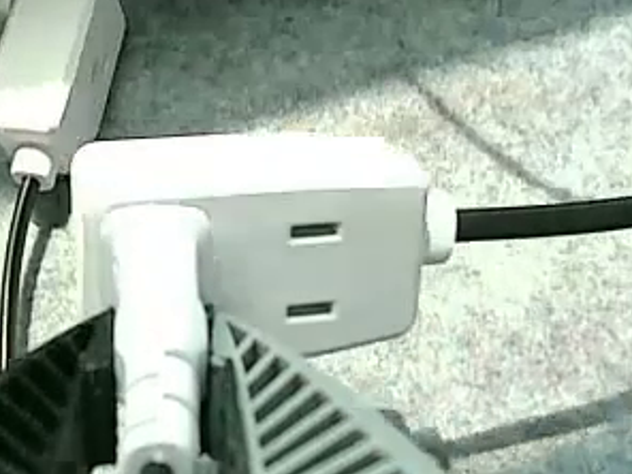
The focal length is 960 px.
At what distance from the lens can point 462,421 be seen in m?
0.209

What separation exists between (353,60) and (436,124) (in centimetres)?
2.7

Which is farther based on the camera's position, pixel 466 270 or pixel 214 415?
pixel 466 270

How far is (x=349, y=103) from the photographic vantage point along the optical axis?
23.9 centimetres

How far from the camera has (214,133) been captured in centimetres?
23.5

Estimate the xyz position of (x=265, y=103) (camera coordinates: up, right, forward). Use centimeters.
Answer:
(3.3, -1.2, 23.9)

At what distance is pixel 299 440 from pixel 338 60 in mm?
158

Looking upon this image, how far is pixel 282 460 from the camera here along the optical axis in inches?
3.84

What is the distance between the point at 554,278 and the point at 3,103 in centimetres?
12.8

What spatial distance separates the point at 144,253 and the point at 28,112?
0.094 meters

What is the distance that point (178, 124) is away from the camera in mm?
236

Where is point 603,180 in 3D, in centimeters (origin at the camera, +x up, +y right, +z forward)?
(1.3, 6.5, 23.2)

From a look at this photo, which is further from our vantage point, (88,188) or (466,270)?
(466,270)

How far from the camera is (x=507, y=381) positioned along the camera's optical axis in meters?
0.212

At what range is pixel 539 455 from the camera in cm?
20.6

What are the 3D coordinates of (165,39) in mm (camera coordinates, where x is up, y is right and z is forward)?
(51, -39, 246)

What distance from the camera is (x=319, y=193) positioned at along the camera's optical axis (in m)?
0.141

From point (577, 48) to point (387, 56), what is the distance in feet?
0.150

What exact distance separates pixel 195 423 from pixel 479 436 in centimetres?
10.8

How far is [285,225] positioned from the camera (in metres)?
0.142

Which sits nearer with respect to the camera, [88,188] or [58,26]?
[88,188]
